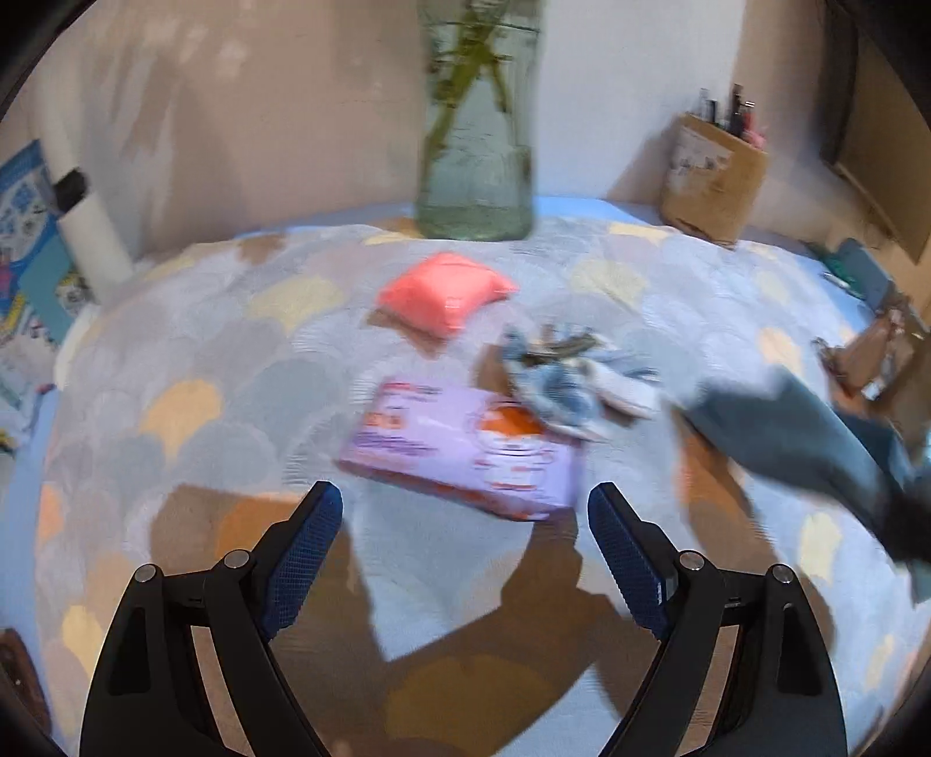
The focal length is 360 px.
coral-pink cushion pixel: column 445, row 292
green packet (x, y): Not in the image
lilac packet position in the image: column 466, row 450
